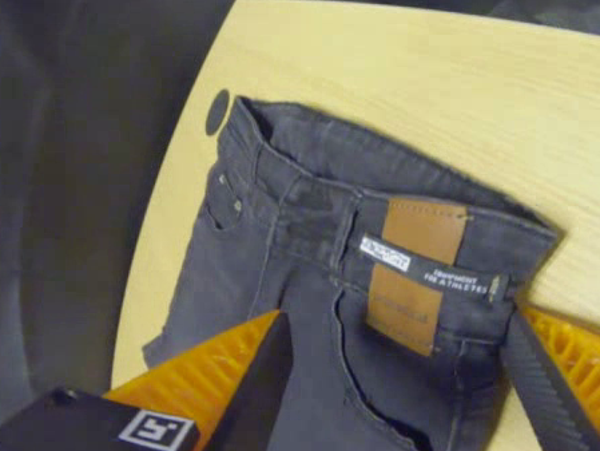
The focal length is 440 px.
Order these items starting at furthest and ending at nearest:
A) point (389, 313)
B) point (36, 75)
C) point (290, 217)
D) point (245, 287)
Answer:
point (36, 75), point (245, 287), point (290, 217), point (389, 313)

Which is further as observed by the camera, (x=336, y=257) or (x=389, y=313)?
(x=336, y=257)

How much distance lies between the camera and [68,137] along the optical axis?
525 mm

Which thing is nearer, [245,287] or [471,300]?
[471,300]

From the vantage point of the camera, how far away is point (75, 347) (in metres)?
0.72

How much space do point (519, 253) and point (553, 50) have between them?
0.347 feet

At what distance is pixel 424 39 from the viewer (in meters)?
0.21

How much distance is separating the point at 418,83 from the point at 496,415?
19.6 cm

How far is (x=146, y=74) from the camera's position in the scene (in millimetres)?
531

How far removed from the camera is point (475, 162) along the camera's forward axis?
18.2 centimetres

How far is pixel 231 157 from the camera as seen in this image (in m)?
0.35

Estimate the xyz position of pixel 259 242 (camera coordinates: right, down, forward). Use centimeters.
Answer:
(-2.8, 1.5, 30.1)

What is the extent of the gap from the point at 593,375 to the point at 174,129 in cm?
60.8

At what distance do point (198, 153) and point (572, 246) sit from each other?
413mm

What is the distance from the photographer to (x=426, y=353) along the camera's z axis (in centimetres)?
17.6

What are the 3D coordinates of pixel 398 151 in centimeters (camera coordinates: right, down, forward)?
(5.0, -4.2, 20.9)

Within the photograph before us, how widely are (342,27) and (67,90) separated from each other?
0.41 m

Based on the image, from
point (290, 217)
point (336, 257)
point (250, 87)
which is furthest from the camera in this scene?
point (250, 87)

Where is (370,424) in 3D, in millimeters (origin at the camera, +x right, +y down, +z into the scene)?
(30, 119, 198)

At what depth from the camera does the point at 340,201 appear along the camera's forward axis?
0.23m

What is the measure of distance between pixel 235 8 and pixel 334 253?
45.4cm

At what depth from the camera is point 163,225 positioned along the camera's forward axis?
53.6 centimetres

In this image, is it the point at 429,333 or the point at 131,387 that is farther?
the point at 429,333
